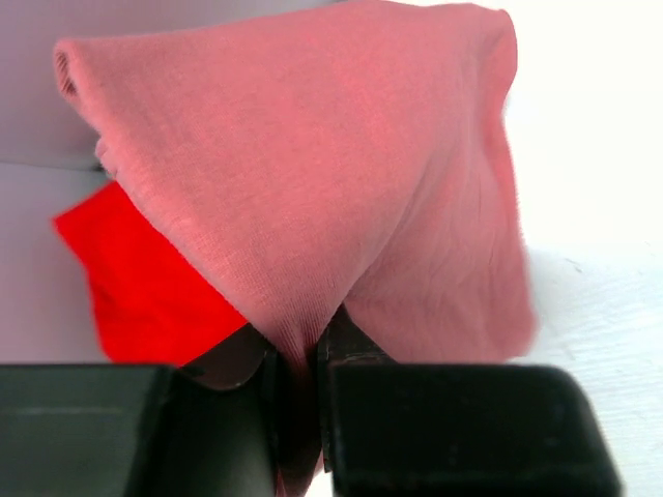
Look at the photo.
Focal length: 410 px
Looking through the camera, point x=244, y=368 is about 7.7 cm away.
The z-distance from the camera to point x=89, y=198 is 37.1 cm.
The actual distance between point x=141, y=309 and point x=513, y=292 is close to 30.7 cm.
